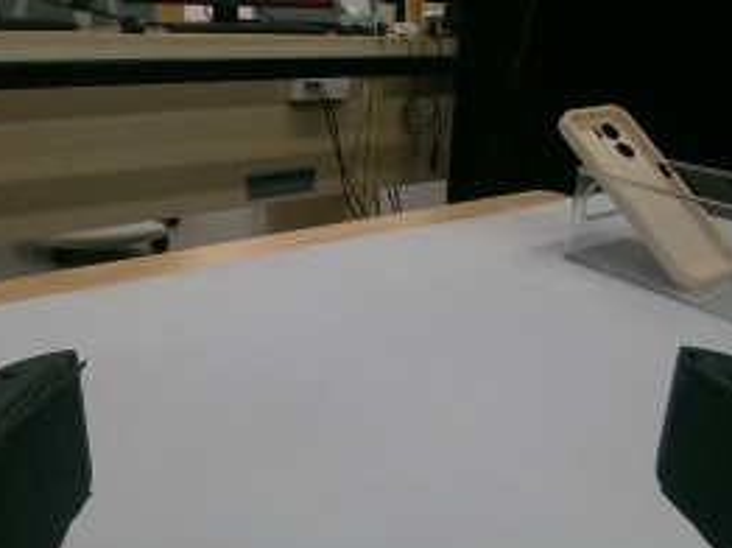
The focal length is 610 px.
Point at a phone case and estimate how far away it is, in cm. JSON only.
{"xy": [691, 247], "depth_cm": 42.8}
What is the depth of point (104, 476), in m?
0.253
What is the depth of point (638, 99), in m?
1.120
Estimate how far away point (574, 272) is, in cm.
47.1
